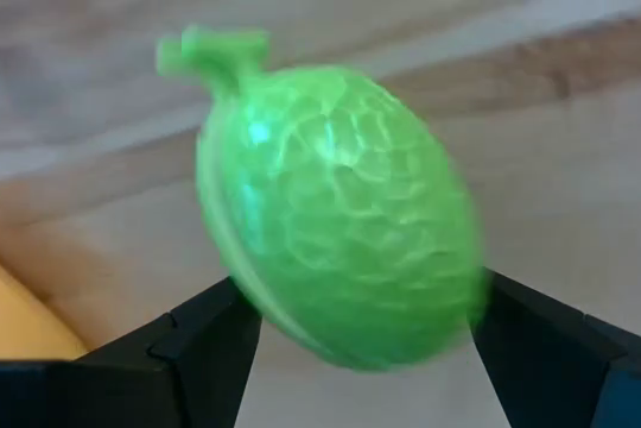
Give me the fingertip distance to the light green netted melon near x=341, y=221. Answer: About 1.7 in.
